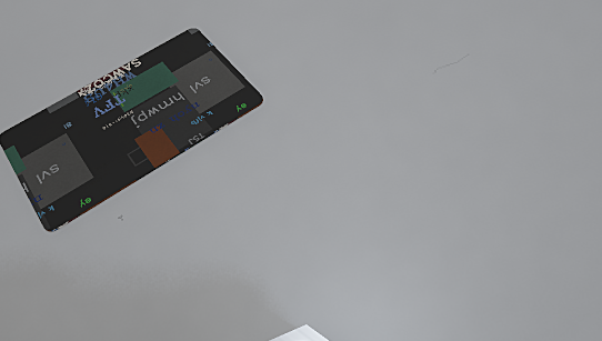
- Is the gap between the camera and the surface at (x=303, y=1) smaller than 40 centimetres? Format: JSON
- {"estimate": true}
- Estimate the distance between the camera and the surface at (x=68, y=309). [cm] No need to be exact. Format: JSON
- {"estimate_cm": 18}
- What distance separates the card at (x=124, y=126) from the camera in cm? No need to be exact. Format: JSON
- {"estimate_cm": 22}
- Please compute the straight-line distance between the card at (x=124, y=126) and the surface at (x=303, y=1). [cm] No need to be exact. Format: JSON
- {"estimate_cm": 9}
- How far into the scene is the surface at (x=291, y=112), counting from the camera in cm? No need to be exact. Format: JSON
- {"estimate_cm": 22}
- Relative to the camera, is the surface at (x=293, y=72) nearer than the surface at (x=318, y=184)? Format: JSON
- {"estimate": false}
